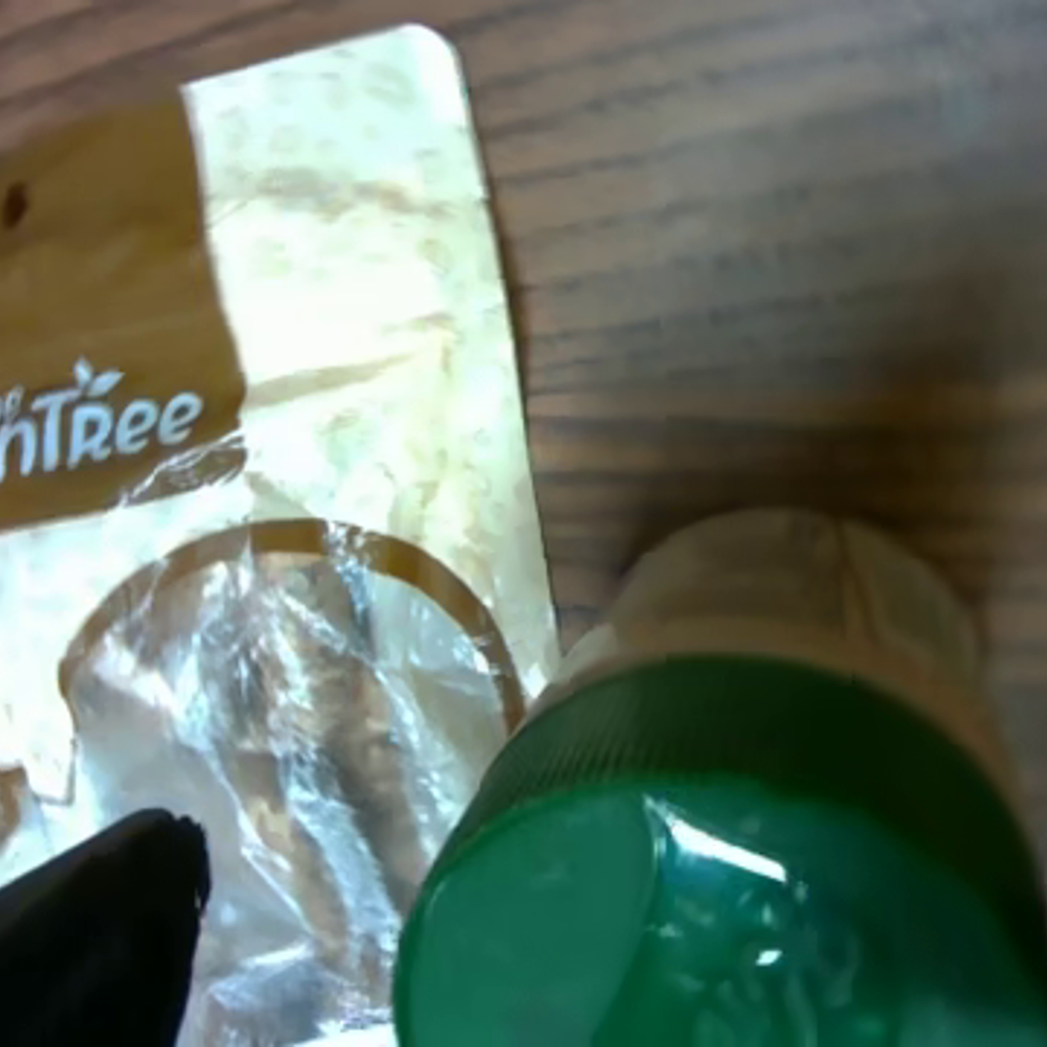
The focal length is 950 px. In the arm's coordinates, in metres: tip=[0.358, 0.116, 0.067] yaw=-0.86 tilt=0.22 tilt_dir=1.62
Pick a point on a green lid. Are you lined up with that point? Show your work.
Green lid: pixel (725, 876)
Spot straight below the gripper: (655, 866)
Gap right in the picture ≈ 0.008 m
Gap up in the picture ≈ 0.013 m
Picture right, in the arm's axes = (cos(yaw), sin(yaw)) = (cos(-0.86), sin(-0.86)) = (0.652, -0.758)
Picture up, in the arm's axes = (-sin(yaw), cos(yaw)) = (0.758, 0.652)
Move = gap right × picture right + gap up × picture up = 0.008 × (0.652, -0.758) + 0.013 × (0.758, 0.652) = (0.015, 0.002) m
Goal = tip + move = (0.358, 0.116) + (0.015, 0.002) = (0.373, 0.118) m
Distance to move = √(0.015² + 0.002²) = 0.015 m
Lined up (within 0.02 m)? 0.015 < 0.02, so yes
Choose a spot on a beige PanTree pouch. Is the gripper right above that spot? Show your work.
Beige PanTree pouch: pixel (175, 437)
Spot straight below the gripper: (655, 866)
Gap right in the picture ≈ -0.089 m
Gap up in the picture ≈ 0.029 m
Picture right, in the arm's axes = (cos(yaw), sin(yaw)) = (cos(-0.86), sin(-0.86)) = (0.652, -0.758)
Picture up, in the arm's axes = (-sin(yaw), cos(yaw)) = (0.758, 0.652)
Move = gap right × picture right + gap up × picture up = -0.089 × (0.652, -0.758) + 0.029 × (0.758, 0.652) = (-0.036, 0.086) m
Goal = tip + move = (0.358, 0.116) + (-0.036, 0.086) = (0.322, 0.202) m
Distance to move = √((-0.036)² + 0.086²) = 0.093 m
Lined up (within 0.02 m)? 0.093 ≥ 0.02, so no
